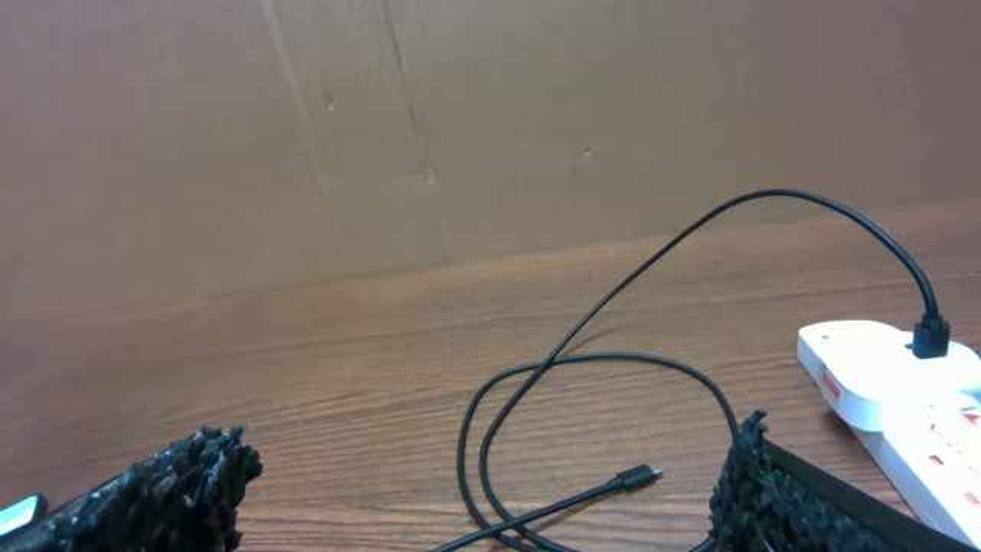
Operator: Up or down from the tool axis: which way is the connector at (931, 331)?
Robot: down
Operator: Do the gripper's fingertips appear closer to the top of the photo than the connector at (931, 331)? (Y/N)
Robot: N
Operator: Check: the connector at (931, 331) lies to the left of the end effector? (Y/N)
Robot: N
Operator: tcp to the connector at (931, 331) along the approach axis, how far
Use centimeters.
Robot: approximately 15.1 centimeters
